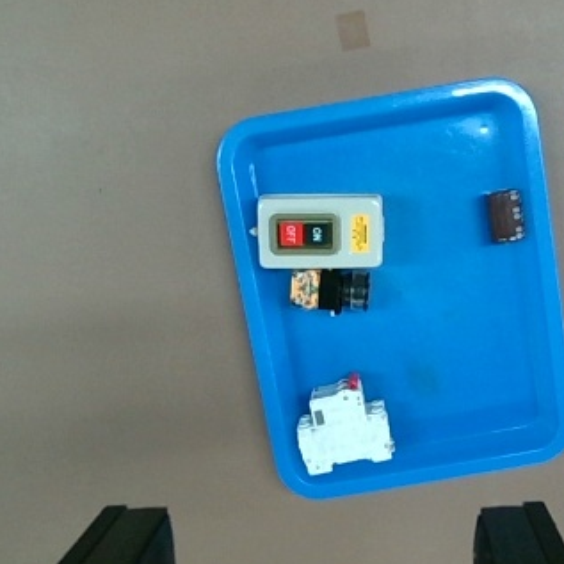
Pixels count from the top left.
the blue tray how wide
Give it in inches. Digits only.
10.4

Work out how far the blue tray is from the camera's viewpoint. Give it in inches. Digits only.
24.3

